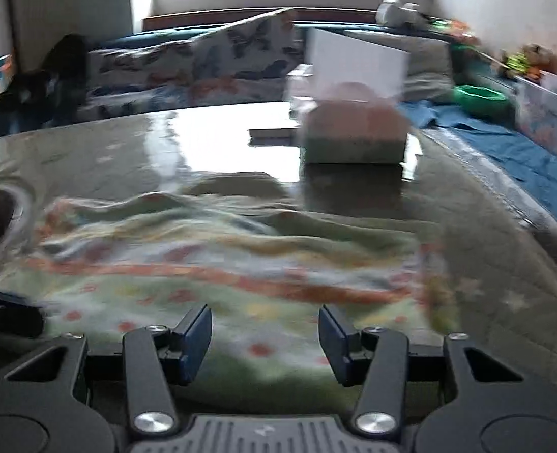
**Ranking point (x=23, y=19) and point (x=326, y=162) by distance from the camera, which comes out farther?**
point (x=23, y=19)

**Quick one: depth of point (x=241, y=352)?**
17.4 centimetres

**Which has more distance from the camera: point (x=260, y=3) or point (x=524, y=342)?**
point (x=260, y=3)

